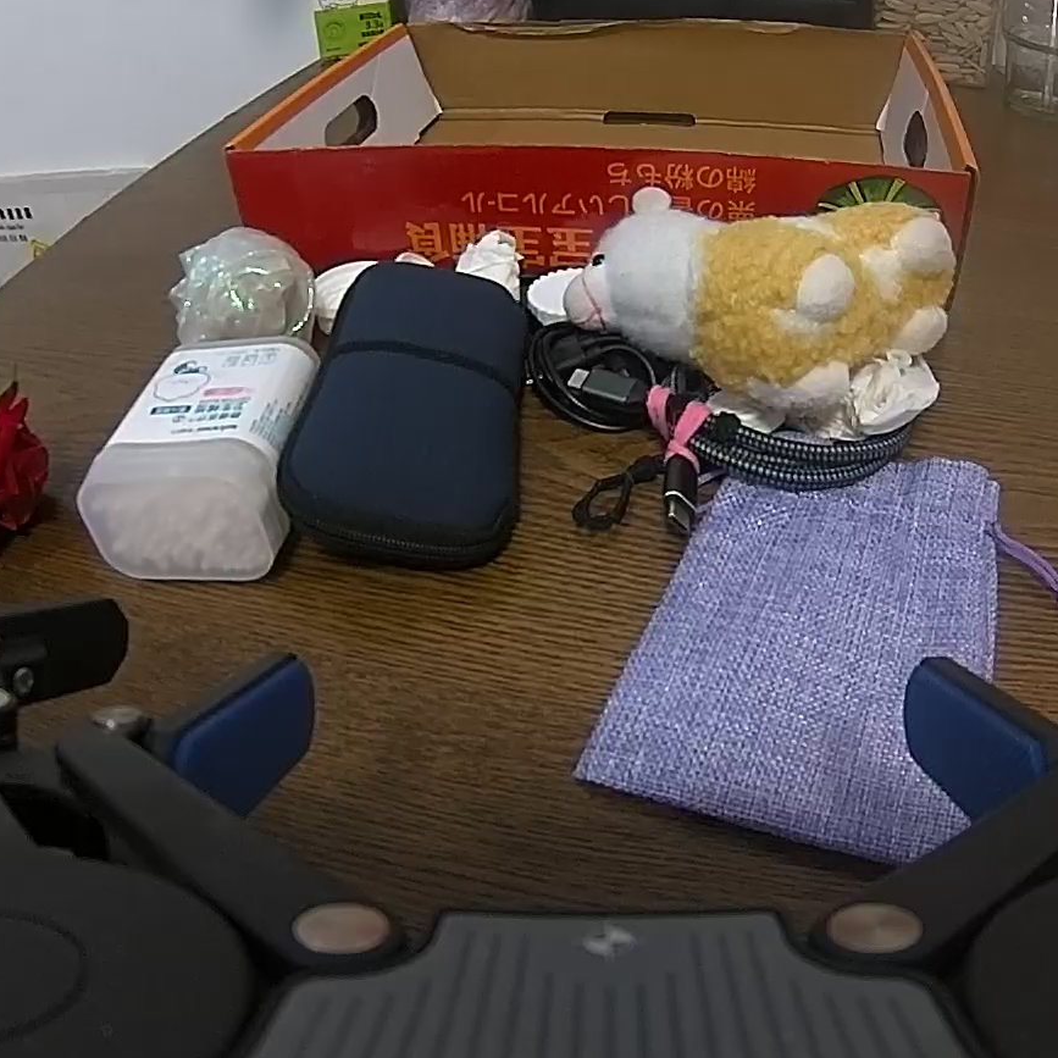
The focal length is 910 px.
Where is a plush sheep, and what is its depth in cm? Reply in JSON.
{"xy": [776, 308], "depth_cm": 27.1}
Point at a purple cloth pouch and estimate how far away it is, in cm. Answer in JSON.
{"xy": [755, 704], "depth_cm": 22.5}
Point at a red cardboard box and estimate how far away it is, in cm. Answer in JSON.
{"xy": [715, 126], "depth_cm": 55.4}
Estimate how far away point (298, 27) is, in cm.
85.3
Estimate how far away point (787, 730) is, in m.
0.219
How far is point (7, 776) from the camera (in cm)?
7.2
